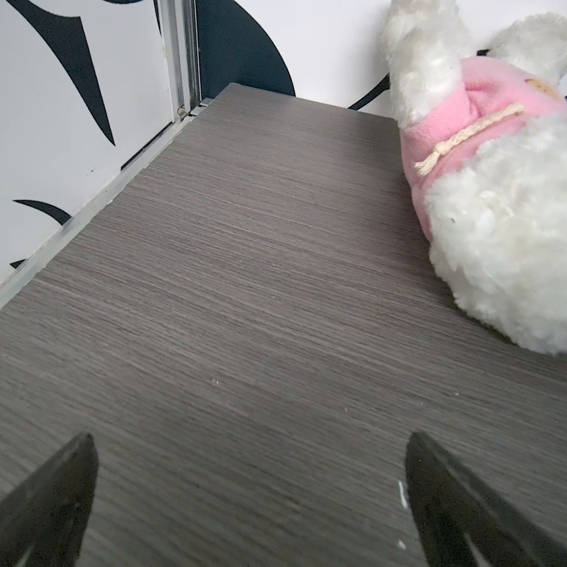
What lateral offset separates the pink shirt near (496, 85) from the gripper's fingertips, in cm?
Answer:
16.2 cm to the right.
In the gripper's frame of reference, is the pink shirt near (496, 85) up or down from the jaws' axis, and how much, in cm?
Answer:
9.7 cm up.
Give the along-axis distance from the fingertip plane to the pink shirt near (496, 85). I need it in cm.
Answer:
17.1 cm.
